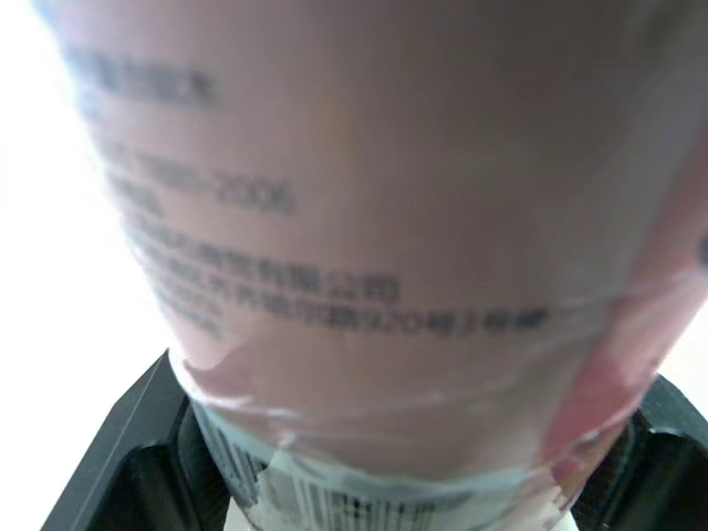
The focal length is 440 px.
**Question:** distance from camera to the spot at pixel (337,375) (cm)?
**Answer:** 5.8 cm

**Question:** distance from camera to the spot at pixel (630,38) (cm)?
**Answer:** 4.0 cm

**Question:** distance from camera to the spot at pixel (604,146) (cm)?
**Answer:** 4.4 cm

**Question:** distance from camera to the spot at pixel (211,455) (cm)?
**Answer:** 6.6 cm

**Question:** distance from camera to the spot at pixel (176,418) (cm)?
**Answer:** 6.2 cm

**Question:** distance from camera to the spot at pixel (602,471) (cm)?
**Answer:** 6.5 cm

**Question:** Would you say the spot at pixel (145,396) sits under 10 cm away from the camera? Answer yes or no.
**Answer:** Yes

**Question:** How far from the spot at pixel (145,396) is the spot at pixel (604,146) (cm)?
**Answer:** 6.8 cm

